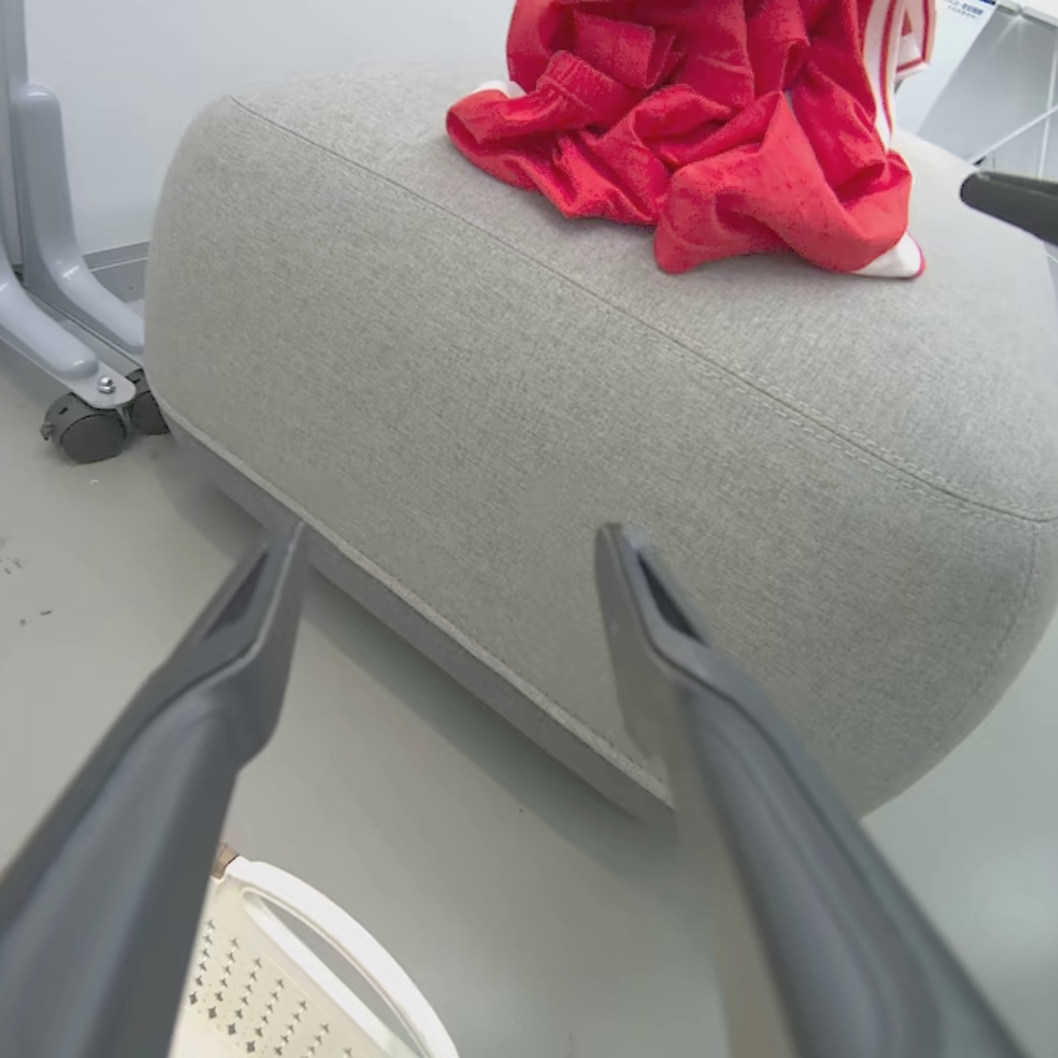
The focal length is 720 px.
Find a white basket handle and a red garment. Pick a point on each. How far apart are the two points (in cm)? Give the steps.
White basket handle: pixel (263, 883), depth ~ 27.2 cm
Red garment: pixel (695, 127), depth ~ 33.3 cm
Offset across the image ~ 37.2 cm
Depth offset = 33.3 - 27.2 = 6.1 cm
Straight-line distance = sqrt(offset across the image**2 + depth offset**2) = sqrt(37.2**2 + 6.1**2) = 37.7 cm
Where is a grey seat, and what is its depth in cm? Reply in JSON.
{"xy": [447, 379], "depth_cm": 35.5}
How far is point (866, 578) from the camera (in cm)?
29.3
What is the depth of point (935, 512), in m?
0.285
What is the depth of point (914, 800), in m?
0.576
